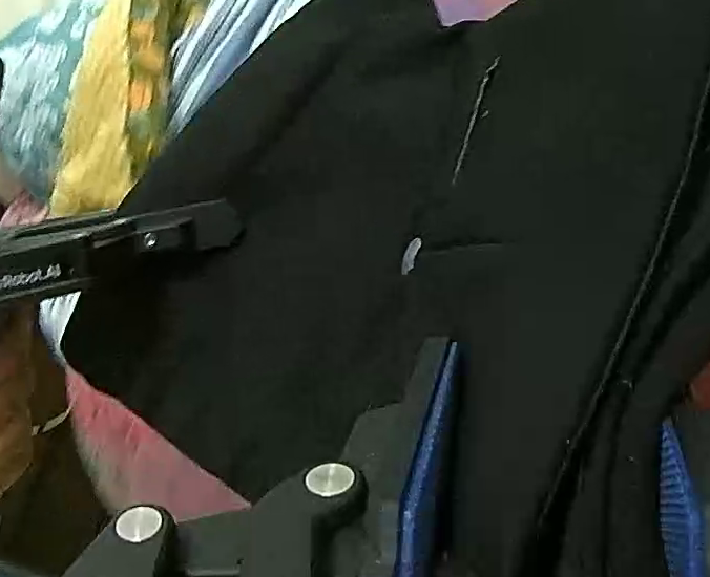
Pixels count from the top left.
1. Tell me the distance from the camera to point <412, 504>. A rough figure will do.
3 inches
2. Tell me the distance from the camera to point <109, 307>. A rough figure will do.
10 inches
3. Tell me the distance from the camera to point <206, 62>. A rough figure will do.
33 inches
4. Tell me the distance from the camera to point <148, 490>. A rough figure will do.
18 inches
